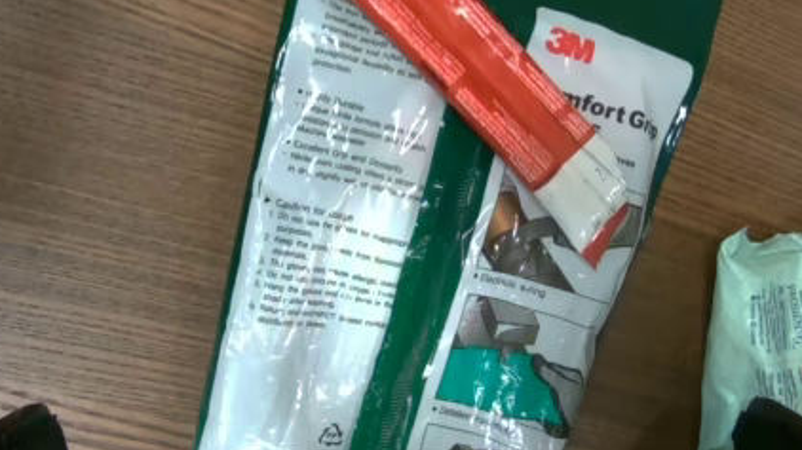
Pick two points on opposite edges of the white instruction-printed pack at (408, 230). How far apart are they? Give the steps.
Real size ≈ 12.3 cm
Edges: (250, 194), (622, 279)
Size in the image = √((622 - 250)² + (279 - 194)²) = 382 px
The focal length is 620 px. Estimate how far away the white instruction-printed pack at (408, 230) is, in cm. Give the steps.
Depth = focal length · real size / size in the image = 620 · 12.3 / 382 = 20.0 cm
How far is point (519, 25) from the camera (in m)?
0.19
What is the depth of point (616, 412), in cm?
23.1
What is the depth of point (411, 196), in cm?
19.3
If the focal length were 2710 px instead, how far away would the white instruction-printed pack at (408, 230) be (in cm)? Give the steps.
Depth = focal length · real size / size in the image = 2710 · 12.3 / 382 = 87.3 cm
